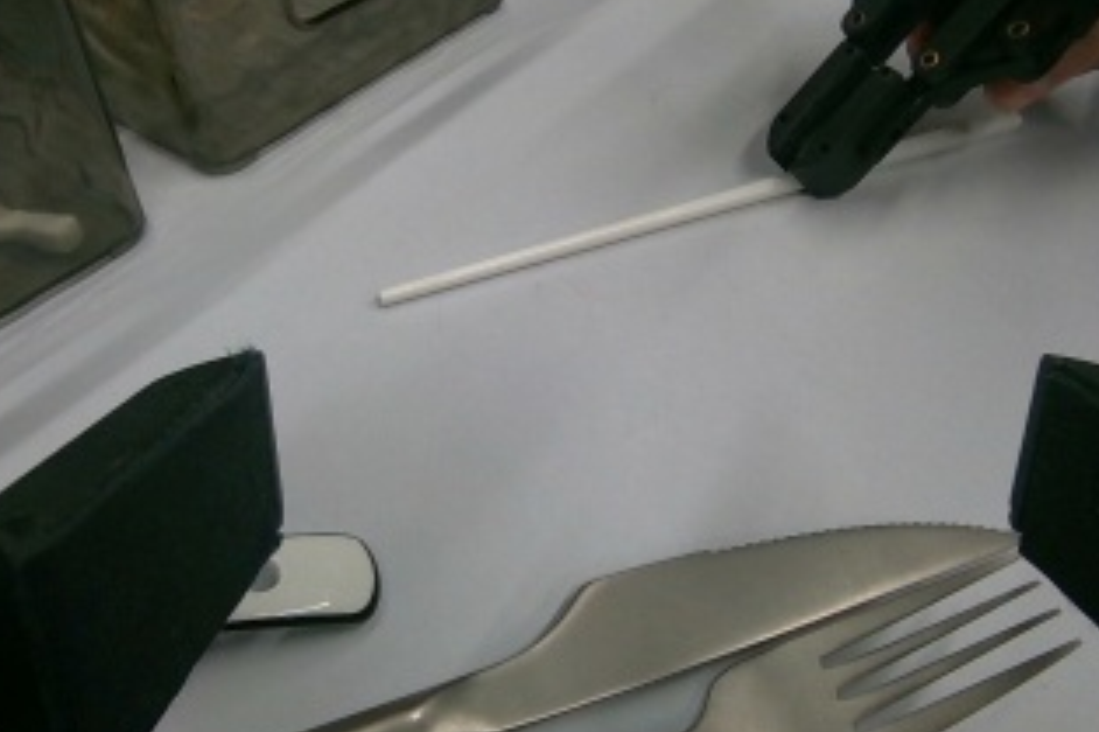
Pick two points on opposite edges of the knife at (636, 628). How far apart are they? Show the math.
Real size ≈ 2.0 cm
Edges: (619, 575), (654, 682)
Size in the image = √((654 - 619)² + (682 - 575)²) = 113 px
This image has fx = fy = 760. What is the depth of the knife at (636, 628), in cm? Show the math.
Distance = focal length × real size / size in the image = 760 × 2.0 / 113 = 13.5 cm
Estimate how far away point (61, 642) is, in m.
0.057
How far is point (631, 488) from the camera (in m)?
0.164
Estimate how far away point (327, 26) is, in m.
0.223
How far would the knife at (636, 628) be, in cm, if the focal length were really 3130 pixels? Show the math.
Distance = focal length × real size / size in the image = 3130 × 2.0 / 113 = 55.4 cm
